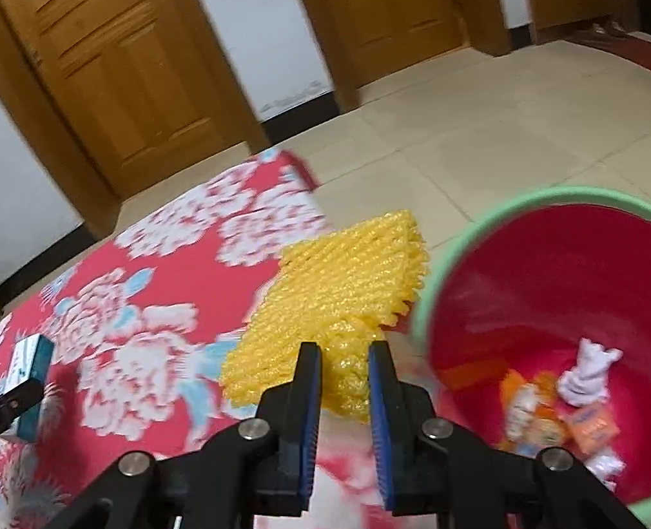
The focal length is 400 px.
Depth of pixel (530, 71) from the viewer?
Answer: 58.9 inches.
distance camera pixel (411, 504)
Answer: 2.5 inches.
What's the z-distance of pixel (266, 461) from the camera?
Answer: 2.9 inches.
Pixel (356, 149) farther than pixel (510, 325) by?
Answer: 44.1 inches.
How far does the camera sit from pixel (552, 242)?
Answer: 11.3 inches.
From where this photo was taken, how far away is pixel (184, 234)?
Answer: 14.9 inches.
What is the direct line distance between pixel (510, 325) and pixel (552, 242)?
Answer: 4.0 inches.
